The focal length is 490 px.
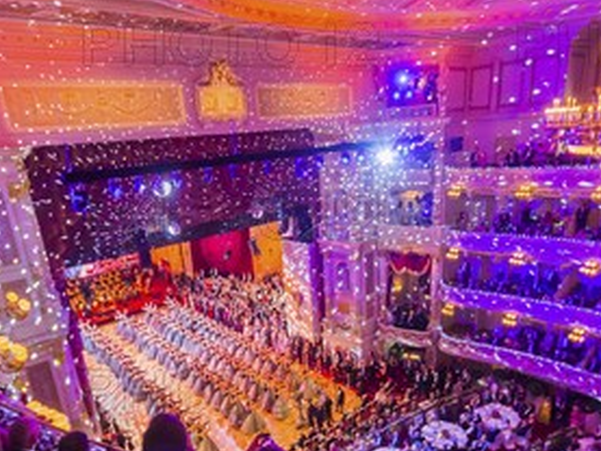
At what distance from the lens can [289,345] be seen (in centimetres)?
1723

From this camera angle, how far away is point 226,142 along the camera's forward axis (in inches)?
486

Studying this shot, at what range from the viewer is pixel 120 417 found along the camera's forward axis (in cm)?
1360

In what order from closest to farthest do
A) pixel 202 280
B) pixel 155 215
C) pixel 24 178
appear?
pixel 24 178 < pixel 155 215 < pixel 202 280

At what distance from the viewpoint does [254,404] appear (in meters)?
14.1

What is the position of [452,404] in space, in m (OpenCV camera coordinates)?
(4.46, 5.33, 13.94)

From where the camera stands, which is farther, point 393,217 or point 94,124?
point 393,217

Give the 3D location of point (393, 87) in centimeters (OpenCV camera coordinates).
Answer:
(289, -418, 1585)

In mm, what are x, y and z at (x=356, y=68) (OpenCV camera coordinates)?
(1687, -4640, 15420)

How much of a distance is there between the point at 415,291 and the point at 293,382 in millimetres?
5614

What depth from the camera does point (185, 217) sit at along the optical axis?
40.2ft

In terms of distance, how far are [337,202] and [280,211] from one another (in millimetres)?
2130

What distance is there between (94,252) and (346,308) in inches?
357

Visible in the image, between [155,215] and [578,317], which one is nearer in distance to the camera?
[155,215]

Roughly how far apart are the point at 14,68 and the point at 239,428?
1008 centimetres

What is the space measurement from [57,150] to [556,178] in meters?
13.0

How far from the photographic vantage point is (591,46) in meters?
14.4

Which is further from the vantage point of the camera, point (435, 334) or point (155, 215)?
point (435, 334)

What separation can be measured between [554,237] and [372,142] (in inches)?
244

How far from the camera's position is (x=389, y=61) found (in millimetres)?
15781

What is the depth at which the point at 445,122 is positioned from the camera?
16068mm

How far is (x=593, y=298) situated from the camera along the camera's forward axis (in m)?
15.0

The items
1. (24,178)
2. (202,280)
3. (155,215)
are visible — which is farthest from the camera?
(202,280)
